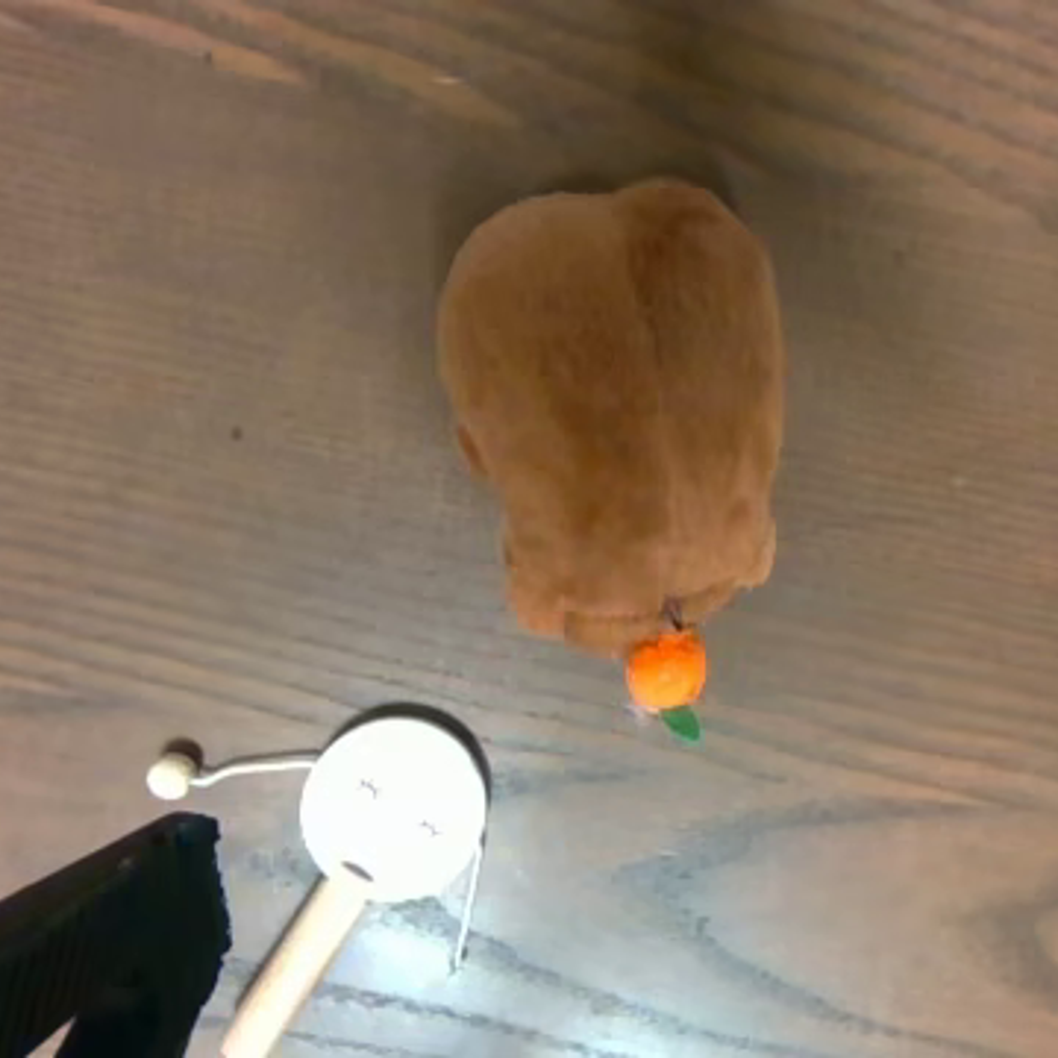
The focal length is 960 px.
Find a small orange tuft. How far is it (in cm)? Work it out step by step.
Location: (668, 662)
Edge pixels: (627, 681), (707, 661)
Size in pixels = √((707 − 627)² + (681 − 661)²) = 82 px
True size ≈ 2.0 cm
Depth = focal length × true size ÷ size in pixels = 960 × 2.0 ÷ 82 = 23.4 cm
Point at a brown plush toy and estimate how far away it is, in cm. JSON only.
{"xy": [609, 327], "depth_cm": 19.8}
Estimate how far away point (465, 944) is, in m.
0.28
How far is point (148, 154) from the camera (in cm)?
26.8
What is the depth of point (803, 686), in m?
0.29
